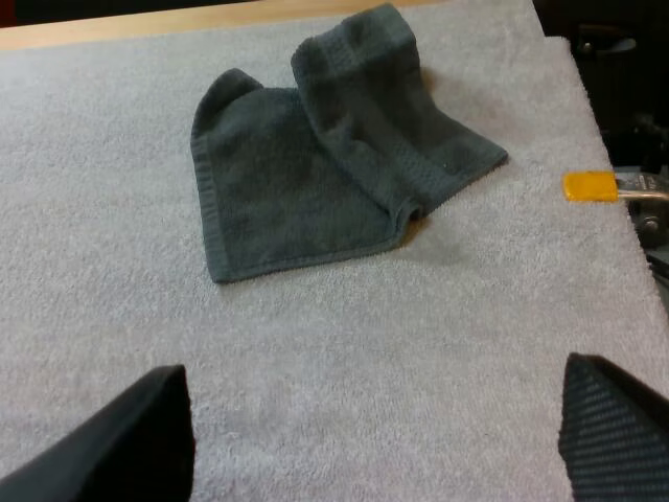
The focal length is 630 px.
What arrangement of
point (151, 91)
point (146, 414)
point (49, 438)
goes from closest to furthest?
1. point (146, 414)
2. point (49, 438)
3. point (151, 91)

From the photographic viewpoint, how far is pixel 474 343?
1.244 ft

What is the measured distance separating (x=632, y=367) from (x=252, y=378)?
0.217 meters

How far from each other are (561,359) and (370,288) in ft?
0.409

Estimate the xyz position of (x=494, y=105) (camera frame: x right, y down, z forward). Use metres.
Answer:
(0.128, -0.131, 0.537)

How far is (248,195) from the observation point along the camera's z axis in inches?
19.03

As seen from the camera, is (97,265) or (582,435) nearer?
(582,435)

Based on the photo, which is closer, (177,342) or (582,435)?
(582,435)

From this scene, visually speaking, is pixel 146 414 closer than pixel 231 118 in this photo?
Yes

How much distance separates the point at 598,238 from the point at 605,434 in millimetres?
356

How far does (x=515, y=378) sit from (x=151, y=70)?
477mm

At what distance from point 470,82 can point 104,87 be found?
0.354 m

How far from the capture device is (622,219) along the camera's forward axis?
43.4 centimetres

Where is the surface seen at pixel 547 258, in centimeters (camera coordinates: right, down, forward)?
(13.4, -0.1, 41.6)

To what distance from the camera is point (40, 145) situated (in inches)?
22.65

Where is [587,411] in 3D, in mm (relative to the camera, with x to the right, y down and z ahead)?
(39, 24, 101)

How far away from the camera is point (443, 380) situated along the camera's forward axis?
1.198 ft

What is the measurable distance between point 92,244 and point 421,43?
14.04 inches

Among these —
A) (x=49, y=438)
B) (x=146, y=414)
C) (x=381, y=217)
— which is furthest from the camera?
(x=381, y=217)

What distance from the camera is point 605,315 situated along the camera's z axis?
1.255 feet

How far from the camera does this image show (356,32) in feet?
1.750

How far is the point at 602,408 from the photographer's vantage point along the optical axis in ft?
0.315

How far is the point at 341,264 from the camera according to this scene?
17.11 inches
